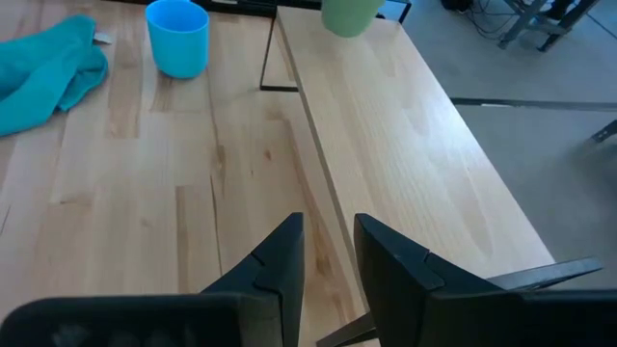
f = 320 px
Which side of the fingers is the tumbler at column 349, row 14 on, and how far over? Best guess: 1.6 in right.
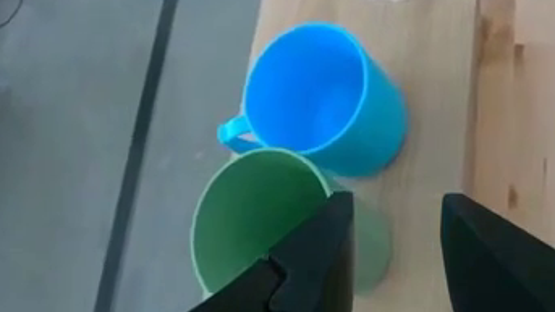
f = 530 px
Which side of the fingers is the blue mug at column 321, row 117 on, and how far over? Best guess: 1.3 in left.
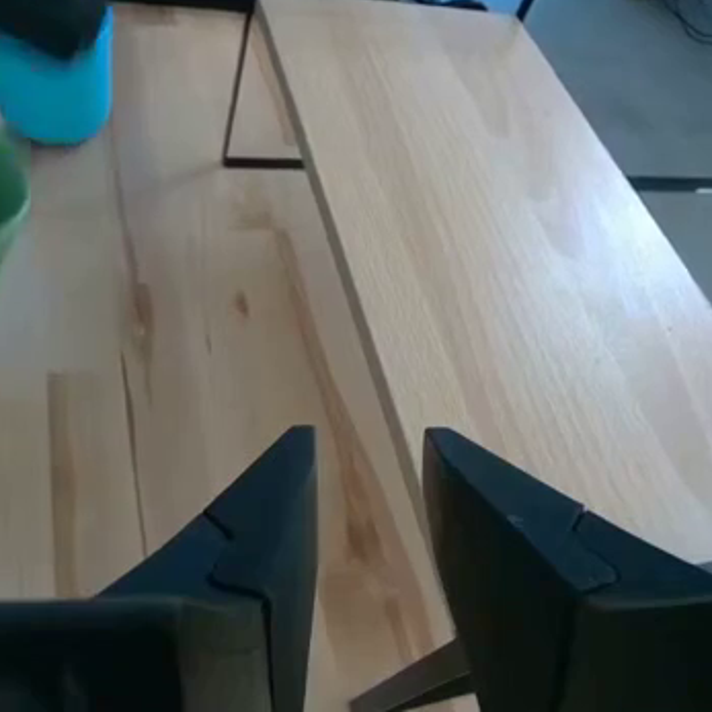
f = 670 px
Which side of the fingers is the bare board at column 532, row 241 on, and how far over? Best guess: 3.8 in right.
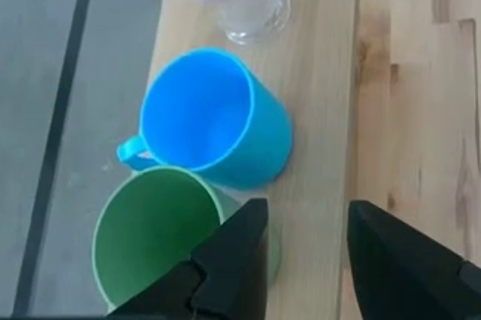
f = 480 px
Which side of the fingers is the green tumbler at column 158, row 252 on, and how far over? Best guess: 3.2 in left.
